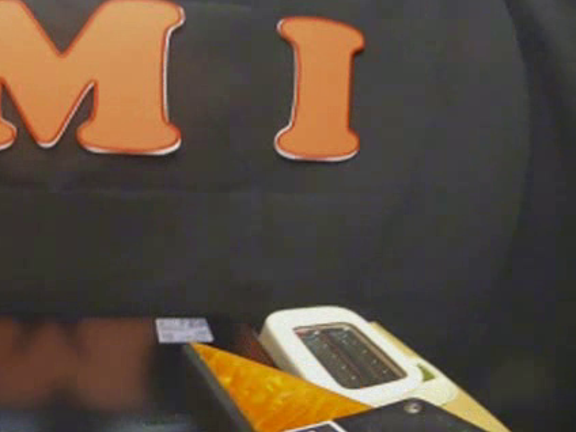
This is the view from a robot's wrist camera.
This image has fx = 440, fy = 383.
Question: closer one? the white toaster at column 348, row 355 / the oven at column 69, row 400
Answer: The oven.

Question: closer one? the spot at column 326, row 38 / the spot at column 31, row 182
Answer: The spot at column 31, row 182.

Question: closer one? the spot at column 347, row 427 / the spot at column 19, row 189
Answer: The spot at column 347, row 427.

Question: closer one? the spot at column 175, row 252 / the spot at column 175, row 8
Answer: The spot at column 175, row 8.

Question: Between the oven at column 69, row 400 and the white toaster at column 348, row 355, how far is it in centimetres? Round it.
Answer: 35 centimeters.

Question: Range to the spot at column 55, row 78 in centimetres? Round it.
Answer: 60 centimeters.

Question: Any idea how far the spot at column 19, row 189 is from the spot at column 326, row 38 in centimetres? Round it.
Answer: 63 centimeters.

